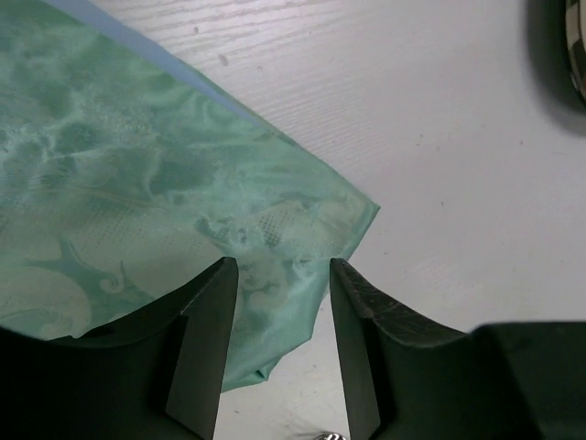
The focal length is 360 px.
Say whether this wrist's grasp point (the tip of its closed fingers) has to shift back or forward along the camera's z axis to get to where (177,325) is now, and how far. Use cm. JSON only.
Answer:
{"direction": "back", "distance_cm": 6.9}

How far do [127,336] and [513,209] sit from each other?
1.058 feet

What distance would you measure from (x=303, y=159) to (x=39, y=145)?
0.134m

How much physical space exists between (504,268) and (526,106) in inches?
5.50

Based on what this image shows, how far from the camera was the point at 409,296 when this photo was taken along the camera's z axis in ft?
0.952

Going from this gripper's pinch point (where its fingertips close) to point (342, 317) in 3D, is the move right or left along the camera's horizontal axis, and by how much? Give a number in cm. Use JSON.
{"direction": "right", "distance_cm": 2.1}

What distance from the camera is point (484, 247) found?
11.96 inches

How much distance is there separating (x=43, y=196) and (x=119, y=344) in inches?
5.55

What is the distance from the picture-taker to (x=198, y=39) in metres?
0.179

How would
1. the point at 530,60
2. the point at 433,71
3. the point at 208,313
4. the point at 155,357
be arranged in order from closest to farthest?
the point at 155,357 < the point at 208,313 < the point at 433,71 < the point at 530,60

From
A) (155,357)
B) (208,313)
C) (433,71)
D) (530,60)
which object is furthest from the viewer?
(530,60)

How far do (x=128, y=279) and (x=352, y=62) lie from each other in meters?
0.177

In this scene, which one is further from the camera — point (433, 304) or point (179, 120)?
point (433, 304)

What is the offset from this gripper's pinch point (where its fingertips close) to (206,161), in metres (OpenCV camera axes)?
(-0.042, -0.050, 0.041)

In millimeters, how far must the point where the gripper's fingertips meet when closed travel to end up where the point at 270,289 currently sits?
70

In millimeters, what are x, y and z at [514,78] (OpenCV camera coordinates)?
(160, -107, 259)

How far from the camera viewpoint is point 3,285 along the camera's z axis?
0.554ft

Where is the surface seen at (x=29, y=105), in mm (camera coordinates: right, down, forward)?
(-118, -53, 157)

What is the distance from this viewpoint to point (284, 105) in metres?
0.208

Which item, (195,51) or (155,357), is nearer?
(155,357)

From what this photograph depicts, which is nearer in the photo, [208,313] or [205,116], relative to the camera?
[208,313]

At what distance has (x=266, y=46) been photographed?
19.2 cm

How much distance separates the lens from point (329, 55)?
0.207m

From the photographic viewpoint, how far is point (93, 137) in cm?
16.6

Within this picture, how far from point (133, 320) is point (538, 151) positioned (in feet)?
1.083

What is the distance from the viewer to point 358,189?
0.798 feet

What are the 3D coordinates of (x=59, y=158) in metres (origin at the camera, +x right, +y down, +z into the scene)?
(-0.108, -0.031, 0.163)
